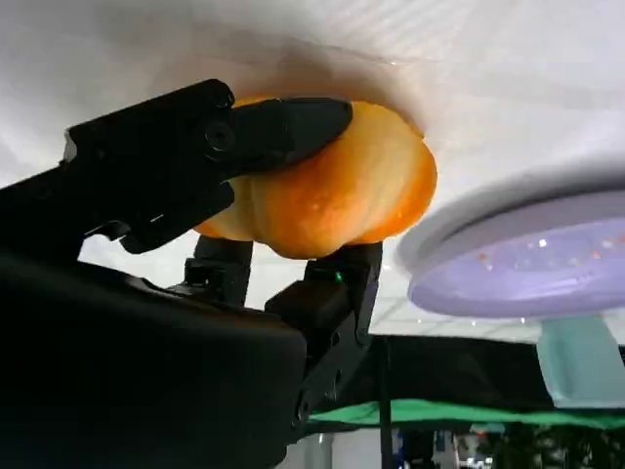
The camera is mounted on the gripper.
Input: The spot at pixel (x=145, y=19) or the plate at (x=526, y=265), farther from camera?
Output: The plate at (x=526, y=265)
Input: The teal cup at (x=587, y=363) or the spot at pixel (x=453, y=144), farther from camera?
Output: The teal cup at (x=587, y=363)
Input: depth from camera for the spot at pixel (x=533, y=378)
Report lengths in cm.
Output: About 82.3 cm
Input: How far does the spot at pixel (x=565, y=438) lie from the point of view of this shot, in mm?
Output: About 3269 mm
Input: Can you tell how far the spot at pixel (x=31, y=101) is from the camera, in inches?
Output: About 5.4 in
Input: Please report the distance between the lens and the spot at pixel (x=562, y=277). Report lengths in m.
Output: About 0.290 m
